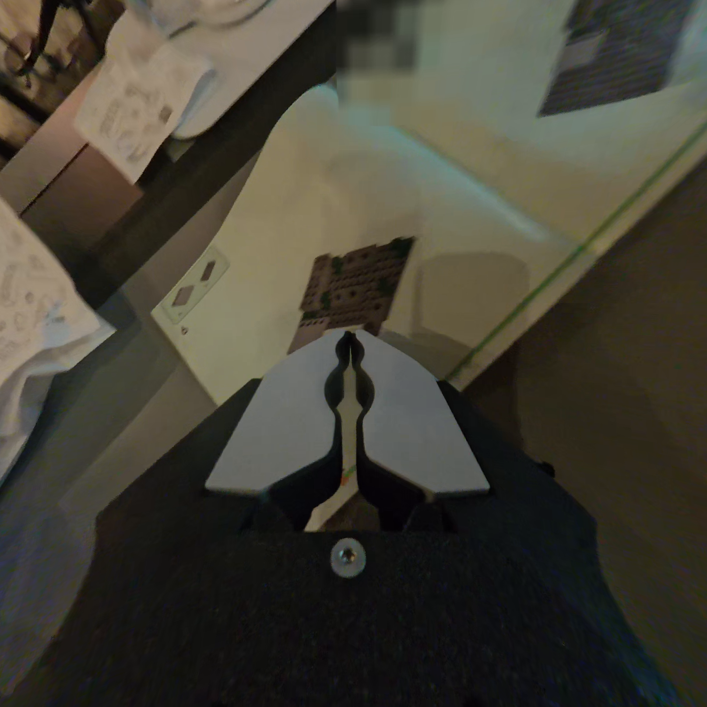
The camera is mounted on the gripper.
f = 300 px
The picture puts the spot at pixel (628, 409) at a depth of 12.8 cm.
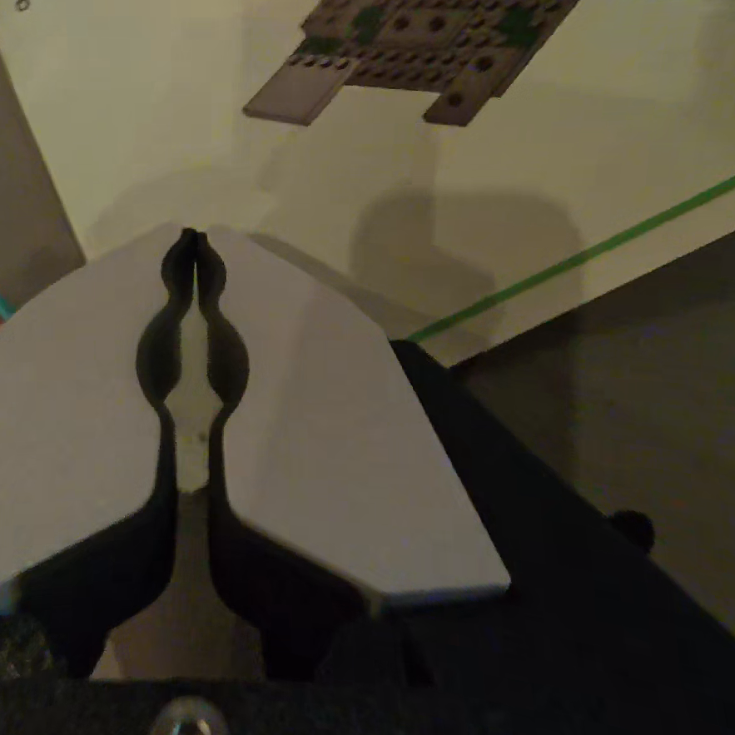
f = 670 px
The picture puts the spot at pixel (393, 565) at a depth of 7.2 cm.
